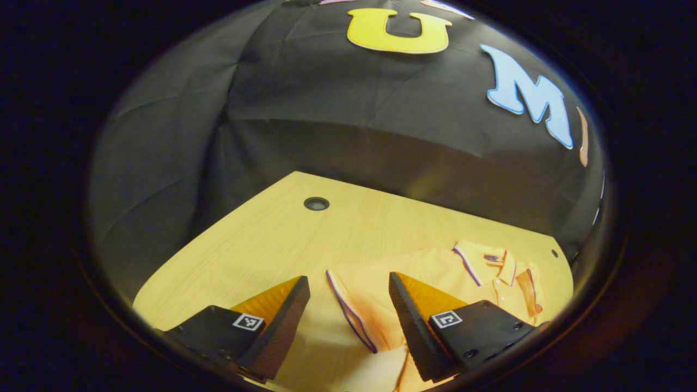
Ranking the spot at column 317, row 173 and the spot at column 488, row 255 by depth, the farther comes out as the spot at column 317, row 173.
Ranking the spot at column 281, row 172 and the spot at column 440, row 99 by depth, the farther comes out as the spot at column 281, row 172.
Ranking the spot at column 227, row 286 and the spot at column 440, row 100 by depth, the farther comes out as the spot at column 440, row 100.
The distance between the lens and the spot at column 232, row 161 is 59.9 centimetres.
